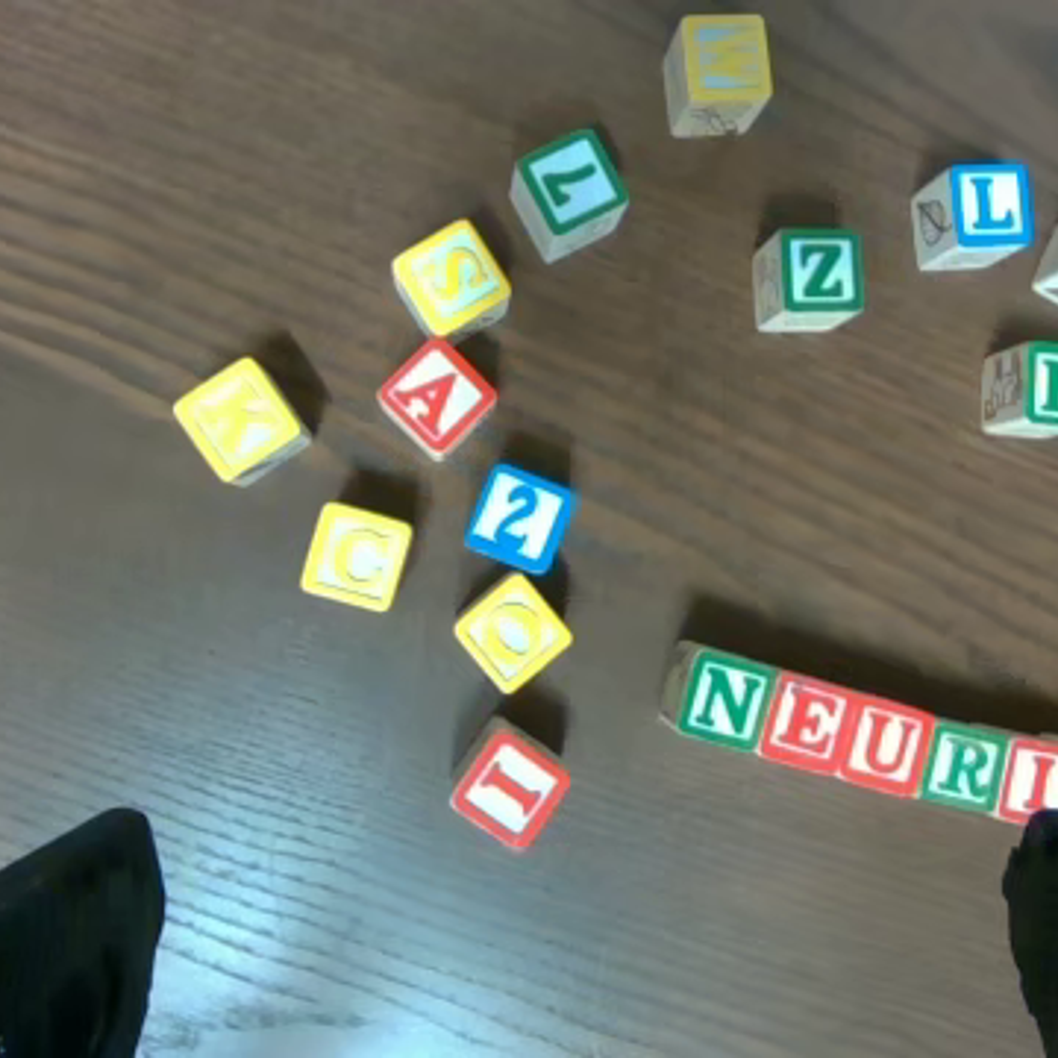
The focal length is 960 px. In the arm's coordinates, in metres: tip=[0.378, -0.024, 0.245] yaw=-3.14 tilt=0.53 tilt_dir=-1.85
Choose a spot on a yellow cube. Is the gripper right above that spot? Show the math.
Yellow cube: at (515, 633)
Spot straight below the gripper: (462, 655)
Offset right in the picture ≈ 0.016 m
Offset up in the picture ≈ 0.010 m
Picture right, in the arm's axes = (cos(yaw), sin(yaw)) = (cos(-3.14), sin(-3.14)) = (-1.000, -0.002)
Picture up, in the arm's axes = (-sin(yaw), cos(yaw)) = (0.002, -1.000)
Move = offset right · picture right + offset up · picture up = 0.016 · (-1.000, -0.002) + 0.010 · (0.002, -1.000) = (-0.016, -0.010) m
Target = tip + move = (0.378, -0.024) + (-0.016, -0.010) = (0.362, -0.034) m
Distance to move = √((-0.016)² + (-0.010)²) = 0.019 m
Lined up (within 0.02 m)? 0.019 < 0.02, so yes
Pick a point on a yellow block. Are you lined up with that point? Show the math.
Yellow block: at (365, 542)
Spot straight below the gripper: (462, 655)
Offset right in the picture ≈ -0.033 m
Offset up in the picture ≈ 0.039 m
Picture right, in the arm's axes = (cos(yaw), sin(yaw)) = (cos(-3.14), sin(-3.14)) = (-1.000, -0.002)
Picture up, in the arm's axes = (-sin(yaw), cos(yaw)) = (0.002, -1.000)
Move = offset right · picture right + offset up · picture up = -0.033 · (-1.000, -0.002) + 0.039 · (0.002, -1.000) = (0.033, -0.039) m
Target = tip + move = (0.378, -0.024) + (0.033, -0.039) = (0.411, -0.063) m
Distance to move = √(0.033² + (-0.039)²) = 0.051 m
Lined up (within 0.02 m)? 0.051 ≥ 0.02, so no
